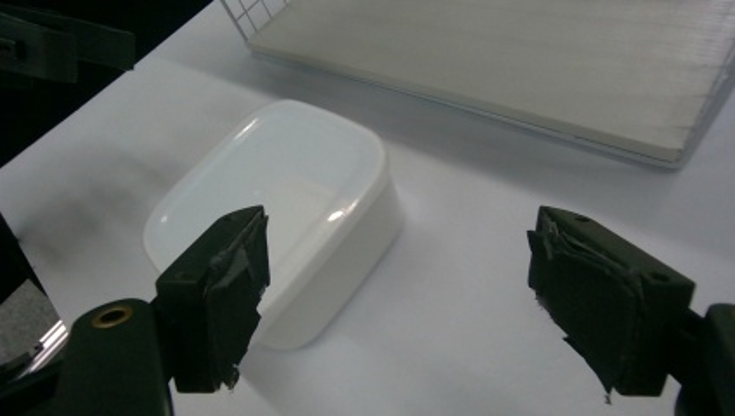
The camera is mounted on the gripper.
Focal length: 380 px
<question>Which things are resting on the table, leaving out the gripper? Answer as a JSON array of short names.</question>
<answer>["white rounded rectangular container", "wire basket with a flat pale base"]</answer>
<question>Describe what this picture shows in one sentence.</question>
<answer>A gripper with two worn, dark fingers is held over a white table on which a glossy white rectangular container sits near a wire-sided basket with a flat pale base.</answer>
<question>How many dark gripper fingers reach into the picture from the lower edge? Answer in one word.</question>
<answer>Two</answer>
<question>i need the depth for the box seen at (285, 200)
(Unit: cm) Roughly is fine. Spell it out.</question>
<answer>nineteen centimetres</answer>
